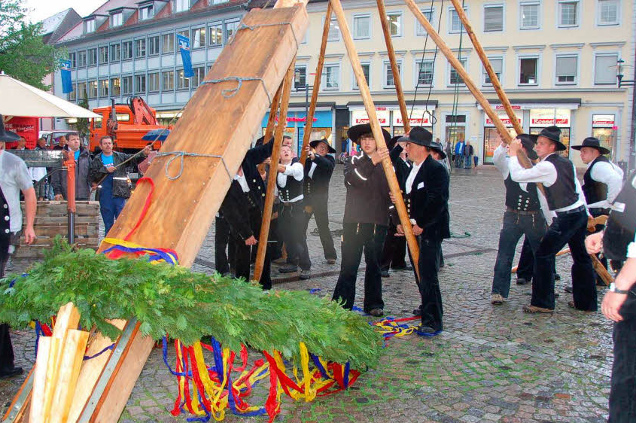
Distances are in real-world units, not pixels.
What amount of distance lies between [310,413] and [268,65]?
2.10m

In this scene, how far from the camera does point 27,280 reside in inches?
106

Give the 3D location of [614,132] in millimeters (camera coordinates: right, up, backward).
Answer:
(16966, 4548, -36467)

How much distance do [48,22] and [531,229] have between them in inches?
2742

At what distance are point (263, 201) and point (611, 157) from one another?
34176mm

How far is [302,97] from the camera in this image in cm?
4341

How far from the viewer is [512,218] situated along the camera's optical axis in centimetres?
692

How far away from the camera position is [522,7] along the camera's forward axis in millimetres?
37778

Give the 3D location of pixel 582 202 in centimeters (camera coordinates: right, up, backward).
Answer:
(264, 9, -638)

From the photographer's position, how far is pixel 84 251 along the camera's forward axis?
9.12 feet

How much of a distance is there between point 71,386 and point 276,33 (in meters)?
2.31

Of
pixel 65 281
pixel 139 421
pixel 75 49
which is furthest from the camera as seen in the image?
pixel 75 49

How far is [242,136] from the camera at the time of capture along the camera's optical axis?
3.34 metres

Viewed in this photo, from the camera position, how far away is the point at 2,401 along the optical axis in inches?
156

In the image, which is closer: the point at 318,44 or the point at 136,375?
the point at 136,375

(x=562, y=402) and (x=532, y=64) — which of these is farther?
(x=532, y=64)

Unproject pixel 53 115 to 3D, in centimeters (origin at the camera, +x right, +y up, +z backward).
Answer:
(-412, 149, -970)

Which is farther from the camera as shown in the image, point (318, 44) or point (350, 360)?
point (318, 44)

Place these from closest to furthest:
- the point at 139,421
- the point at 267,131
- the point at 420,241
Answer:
the point at 139,421, the point at 420,241, the point at 267,131

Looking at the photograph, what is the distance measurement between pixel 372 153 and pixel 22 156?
1053cm

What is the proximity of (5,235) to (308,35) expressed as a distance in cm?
3966

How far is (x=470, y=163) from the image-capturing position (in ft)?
117

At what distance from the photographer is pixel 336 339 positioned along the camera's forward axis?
3586 millimetres
